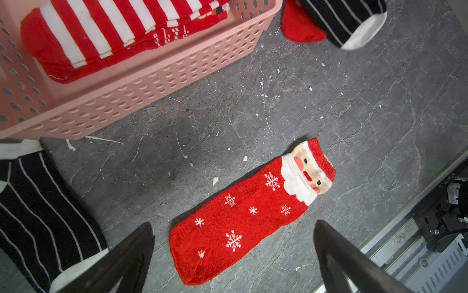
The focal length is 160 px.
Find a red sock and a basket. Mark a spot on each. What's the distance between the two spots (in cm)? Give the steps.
Red sock: pixel (217, 235), depth ≈ 21.1 cm
Basket: pixel (51, 112), depth ≈ 13.0 cm
Difference in the image plane ≈ 18.3 cm
Depth difference = 21.1 - 13.0 = 8.1 cm
Distance = sqrt(difference in the image plane^2 + depth difference^2) = sqrt(18.3^2 + 8.1^2) = 20.0 cm
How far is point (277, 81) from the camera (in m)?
0.261
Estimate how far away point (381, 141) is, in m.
0.282
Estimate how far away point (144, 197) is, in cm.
21.0
